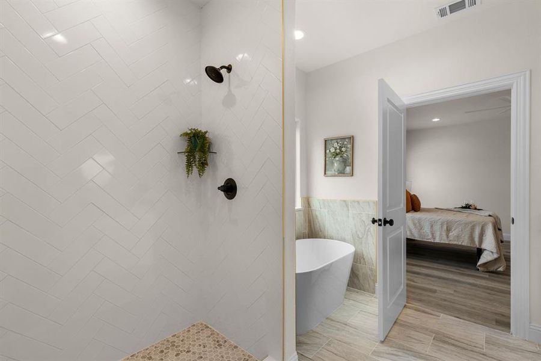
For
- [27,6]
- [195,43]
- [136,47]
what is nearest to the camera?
[27,6]

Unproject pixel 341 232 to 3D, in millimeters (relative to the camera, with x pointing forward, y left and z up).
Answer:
(3025, -833, -613)

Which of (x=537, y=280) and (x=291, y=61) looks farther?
(x=537, y=280)

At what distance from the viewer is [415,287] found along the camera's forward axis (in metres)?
2.96

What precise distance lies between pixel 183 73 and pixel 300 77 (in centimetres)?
184

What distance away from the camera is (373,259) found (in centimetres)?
278

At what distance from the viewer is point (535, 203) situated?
6.28 ft

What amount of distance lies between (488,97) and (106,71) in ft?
17.7

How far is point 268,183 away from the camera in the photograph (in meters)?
1.54

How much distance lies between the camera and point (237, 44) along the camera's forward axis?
1691mm

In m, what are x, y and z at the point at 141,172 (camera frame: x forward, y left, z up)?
(1.60, 0.80, 0.05)

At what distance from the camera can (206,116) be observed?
1.89 metres

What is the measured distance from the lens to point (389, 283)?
6.90 ft

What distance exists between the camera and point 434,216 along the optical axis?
4.08 m

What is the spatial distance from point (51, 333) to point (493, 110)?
22.7 feet

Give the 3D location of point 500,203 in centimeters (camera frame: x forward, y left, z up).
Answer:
(551, -494, -48)

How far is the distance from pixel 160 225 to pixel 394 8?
8.19ft

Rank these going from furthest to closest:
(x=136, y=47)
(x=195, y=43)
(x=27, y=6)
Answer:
1. (x=195, y=43)
2. (x=136, y=47)
3. (x=27, y=6)

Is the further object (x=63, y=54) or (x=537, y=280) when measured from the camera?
(x=537, y=280)

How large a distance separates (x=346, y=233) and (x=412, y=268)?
4.89 ft

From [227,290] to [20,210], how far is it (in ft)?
3.94

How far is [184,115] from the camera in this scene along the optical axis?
1.82 m
